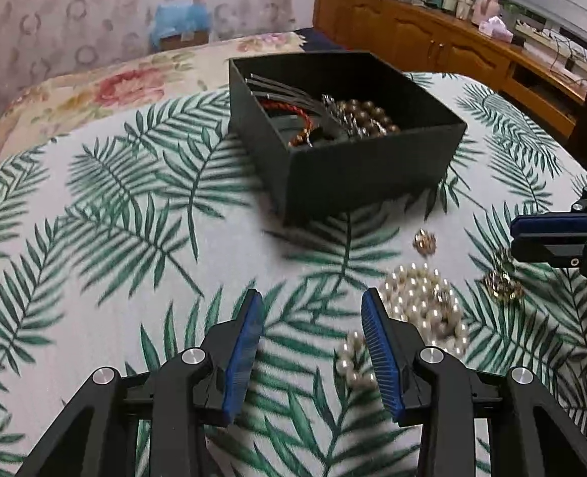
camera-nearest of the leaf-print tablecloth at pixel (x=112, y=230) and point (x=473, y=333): Point (x=473, y=333).
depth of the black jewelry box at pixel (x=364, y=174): 6.6 inches.
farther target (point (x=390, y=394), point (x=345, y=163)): Point (x=345, y=163).
